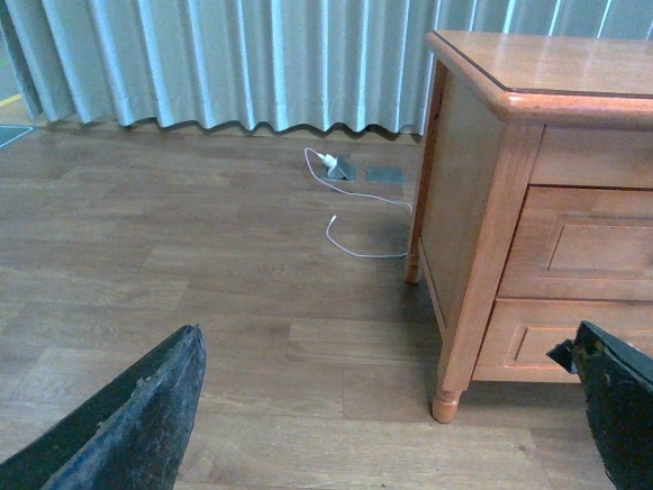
The camera is separated from the point at (342, 453) by 0.646 m.
Along the optical axis, the point at (224, 72) lies beyond the point at (443, 243) by 0.995 m.
The point at (109, 67) is at a depth of 1.651 m.
The nearer to the camera, of the point at (46, 296) and the point at (541, 256), is the point at (541, 256).
The point at (460, 165) has a depth from the camera of 0.582 m.
Between the point at (460, 165) and the point at (541, 256), the distance is 0.161 m.
